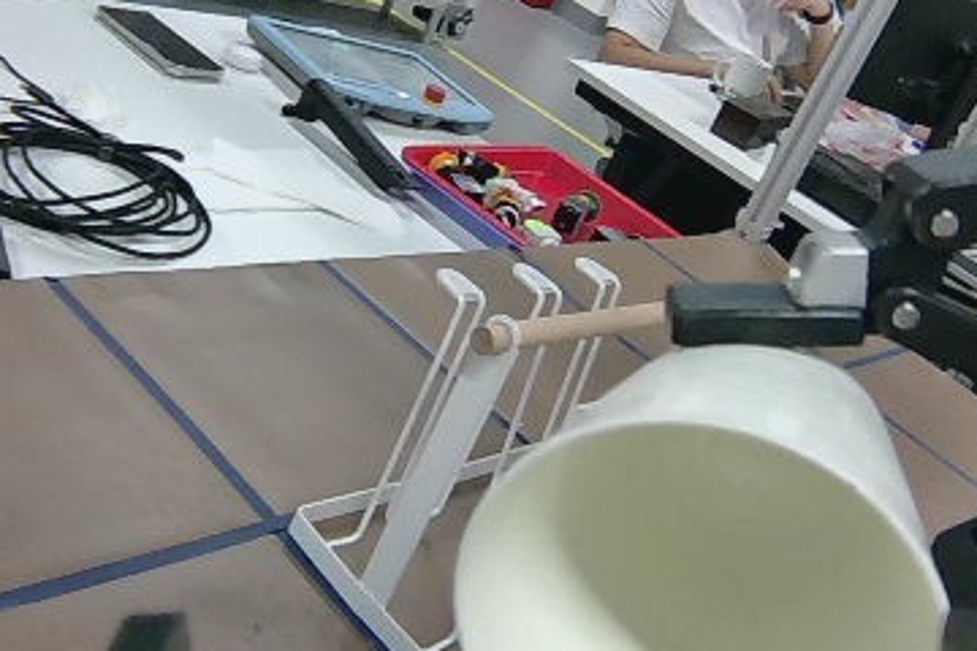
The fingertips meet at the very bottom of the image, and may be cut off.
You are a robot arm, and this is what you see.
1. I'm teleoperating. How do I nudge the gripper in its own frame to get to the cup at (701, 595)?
right 3.1 centimetres / down 3.5 centimetres / forward 8.9 centimetres
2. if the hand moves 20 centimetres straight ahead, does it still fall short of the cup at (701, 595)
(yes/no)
no
